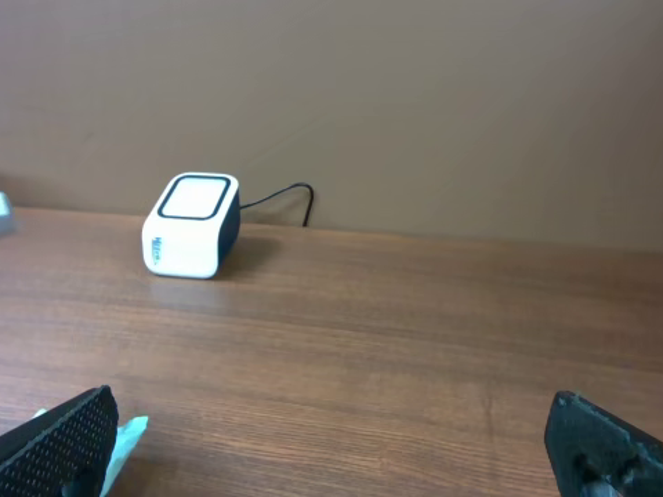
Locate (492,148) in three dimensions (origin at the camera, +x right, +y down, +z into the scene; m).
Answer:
(0.200, -0.124, 0.554)

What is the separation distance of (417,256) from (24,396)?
1.368 ft

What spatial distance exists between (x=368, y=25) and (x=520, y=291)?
1.135 ft

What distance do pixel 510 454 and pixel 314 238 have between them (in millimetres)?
365

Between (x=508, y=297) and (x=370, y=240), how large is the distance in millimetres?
190

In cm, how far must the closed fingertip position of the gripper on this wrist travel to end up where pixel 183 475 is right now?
23.8

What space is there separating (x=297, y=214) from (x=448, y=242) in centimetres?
21.0

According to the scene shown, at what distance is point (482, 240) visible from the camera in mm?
594

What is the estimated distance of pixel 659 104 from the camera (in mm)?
504

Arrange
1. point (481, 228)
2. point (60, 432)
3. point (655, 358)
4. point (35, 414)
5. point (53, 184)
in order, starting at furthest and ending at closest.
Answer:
point (53, 184)
point (481, 228)
point (655, 358)
point (35, 414)
point (60, 432)

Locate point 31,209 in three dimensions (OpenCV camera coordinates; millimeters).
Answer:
(-462, -61, 684)

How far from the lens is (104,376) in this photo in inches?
14.27

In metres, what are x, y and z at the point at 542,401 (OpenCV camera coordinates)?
(0.161, 0.117, 0.341)

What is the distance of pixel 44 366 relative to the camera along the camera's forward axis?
0.37 m

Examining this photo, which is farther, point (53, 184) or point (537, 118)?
point (53, 184)

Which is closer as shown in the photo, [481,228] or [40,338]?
[40,338]

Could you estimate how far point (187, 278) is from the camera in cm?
50.3

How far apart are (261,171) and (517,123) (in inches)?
13.07

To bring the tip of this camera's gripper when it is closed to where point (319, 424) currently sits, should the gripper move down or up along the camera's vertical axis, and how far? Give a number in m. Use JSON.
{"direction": "down", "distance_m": 0.091}

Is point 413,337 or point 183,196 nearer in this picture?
point 413,337

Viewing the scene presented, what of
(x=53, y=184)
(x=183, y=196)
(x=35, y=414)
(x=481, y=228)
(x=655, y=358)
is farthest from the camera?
(x=53, y=184)

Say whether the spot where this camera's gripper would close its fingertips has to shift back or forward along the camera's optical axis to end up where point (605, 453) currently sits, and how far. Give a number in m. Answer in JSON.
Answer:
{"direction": "back", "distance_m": 0.020}

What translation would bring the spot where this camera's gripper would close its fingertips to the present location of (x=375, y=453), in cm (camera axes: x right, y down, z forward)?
(2.9, 10.2, 20.4)

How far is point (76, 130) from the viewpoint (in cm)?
63.1

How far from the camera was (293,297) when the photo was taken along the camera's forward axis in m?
0.47

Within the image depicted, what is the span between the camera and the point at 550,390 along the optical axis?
35.2 centimetres

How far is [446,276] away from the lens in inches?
20.06
